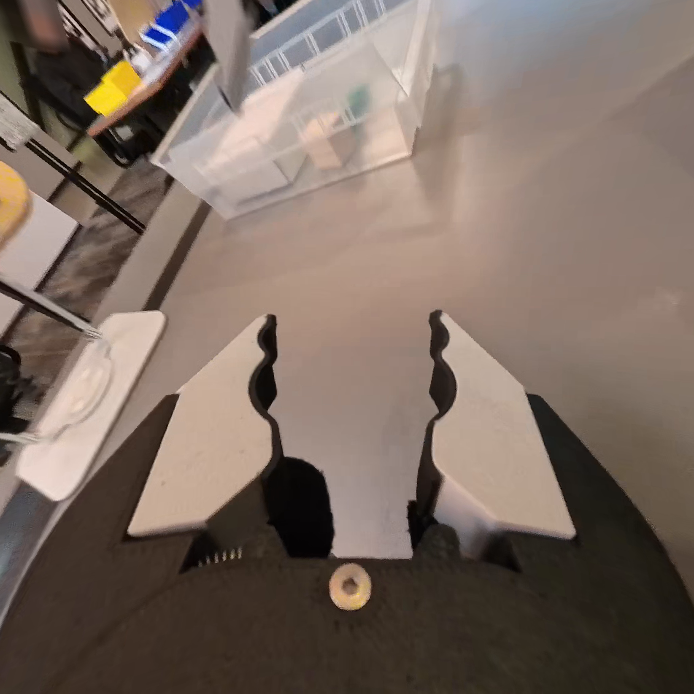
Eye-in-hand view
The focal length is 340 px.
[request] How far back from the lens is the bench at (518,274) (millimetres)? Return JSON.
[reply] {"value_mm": 218}
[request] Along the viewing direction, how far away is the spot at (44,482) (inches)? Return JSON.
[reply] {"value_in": 14.8}
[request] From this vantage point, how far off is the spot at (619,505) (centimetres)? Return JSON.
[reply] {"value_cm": 6.2}
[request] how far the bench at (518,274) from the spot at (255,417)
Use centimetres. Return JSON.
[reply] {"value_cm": 20.1}
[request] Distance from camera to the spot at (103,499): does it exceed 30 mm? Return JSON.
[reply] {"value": true}
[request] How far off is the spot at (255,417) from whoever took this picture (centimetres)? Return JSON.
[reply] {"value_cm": 8.3}
